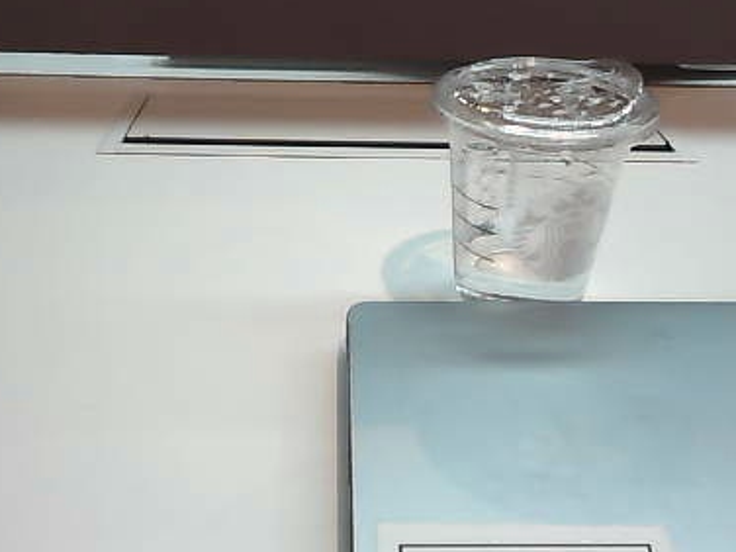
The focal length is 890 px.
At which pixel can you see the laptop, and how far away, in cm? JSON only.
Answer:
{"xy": [658, 433], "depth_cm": 32.7}

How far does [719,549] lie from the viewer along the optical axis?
0.924 ft

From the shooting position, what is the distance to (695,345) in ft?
1.232

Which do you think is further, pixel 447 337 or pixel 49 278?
pixel 49 278

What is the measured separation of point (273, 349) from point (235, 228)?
0.396 feet

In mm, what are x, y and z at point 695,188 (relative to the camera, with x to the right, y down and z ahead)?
(205, -55, 557)

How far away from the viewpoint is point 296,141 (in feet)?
2.008

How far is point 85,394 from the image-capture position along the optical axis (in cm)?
36.7

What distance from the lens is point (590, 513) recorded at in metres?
0.294

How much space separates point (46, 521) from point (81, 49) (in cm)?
49.8

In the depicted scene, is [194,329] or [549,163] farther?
[194,329]

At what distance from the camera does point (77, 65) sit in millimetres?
729

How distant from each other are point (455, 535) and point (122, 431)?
0.461 feet

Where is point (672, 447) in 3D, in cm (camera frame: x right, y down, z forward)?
(10.9, 6.1, 32.1)

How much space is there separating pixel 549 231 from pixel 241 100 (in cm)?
37.0

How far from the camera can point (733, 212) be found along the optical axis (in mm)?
529

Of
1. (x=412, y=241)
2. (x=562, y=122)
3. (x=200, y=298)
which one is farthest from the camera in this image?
(x=412, y=241)

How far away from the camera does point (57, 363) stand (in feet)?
1.265
